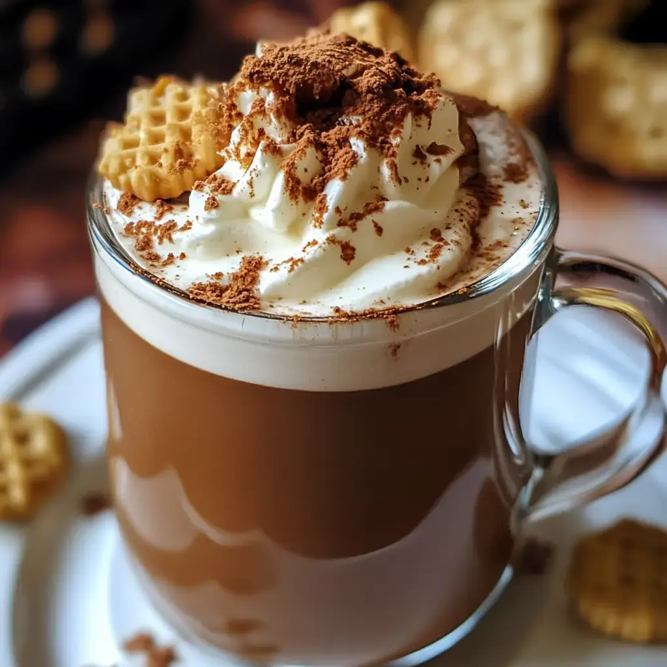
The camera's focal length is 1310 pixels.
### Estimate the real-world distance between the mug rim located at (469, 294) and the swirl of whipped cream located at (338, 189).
I'd say 29 mm.

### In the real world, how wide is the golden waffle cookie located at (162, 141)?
Approximately 24 mm.

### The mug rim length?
About 80 mm.

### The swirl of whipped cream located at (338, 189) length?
Roughly 74 mm at its longest.

